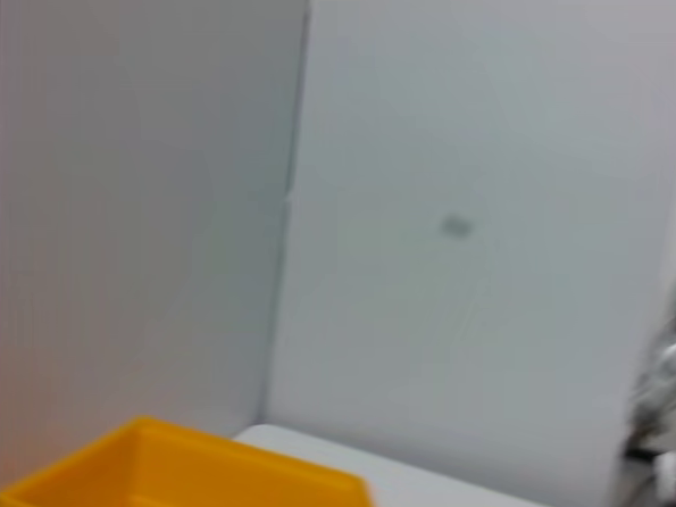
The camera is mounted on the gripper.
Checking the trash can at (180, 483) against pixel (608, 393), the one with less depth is the trash can at (180, 483).
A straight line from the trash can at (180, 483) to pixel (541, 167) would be 17.8 inches long.
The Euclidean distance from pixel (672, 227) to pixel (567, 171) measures 4.4 inches.
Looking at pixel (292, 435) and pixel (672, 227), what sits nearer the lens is pixel (672, 227).
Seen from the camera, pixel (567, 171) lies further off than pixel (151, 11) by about 6.7 inches.
